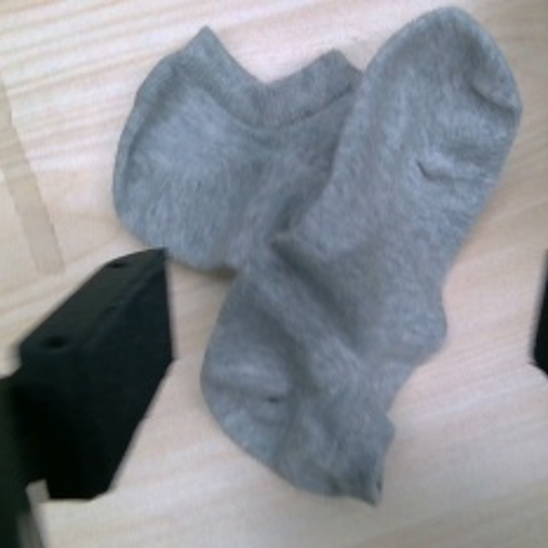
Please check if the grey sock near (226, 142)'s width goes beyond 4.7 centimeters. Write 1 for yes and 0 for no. 1
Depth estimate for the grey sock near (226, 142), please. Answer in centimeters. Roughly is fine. Maybe 18 centimeters.
